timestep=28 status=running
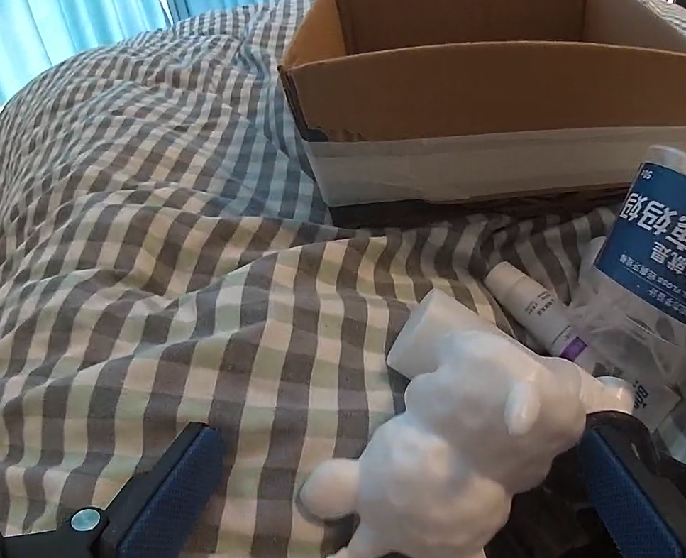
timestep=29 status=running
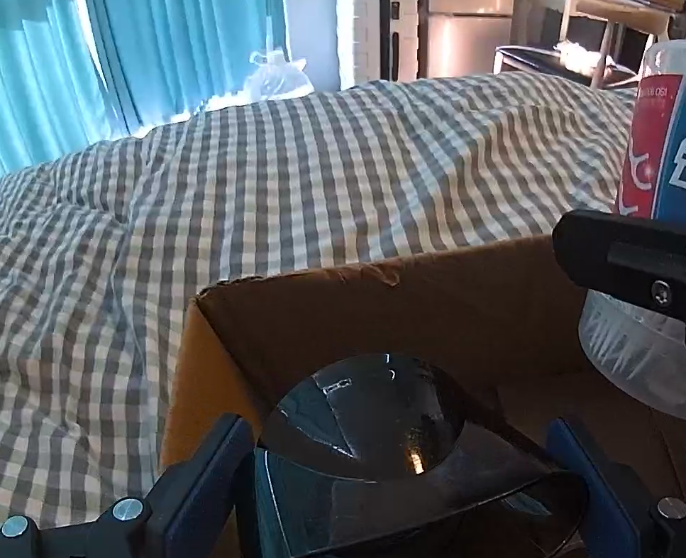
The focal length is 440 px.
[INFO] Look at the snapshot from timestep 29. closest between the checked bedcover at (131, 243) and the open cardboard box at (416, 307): open cardboard box
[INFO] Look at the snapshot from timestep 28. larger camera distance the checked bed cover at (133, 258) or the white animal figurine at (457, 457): checked bed cover
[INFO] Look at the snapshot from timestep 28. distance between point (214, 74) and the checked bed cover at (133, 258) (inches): 12.0
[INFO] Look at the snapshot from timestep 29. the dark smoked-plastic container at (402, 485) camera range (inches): 3.0
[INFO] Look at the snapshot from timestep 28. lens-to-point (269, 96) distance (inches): 14.3
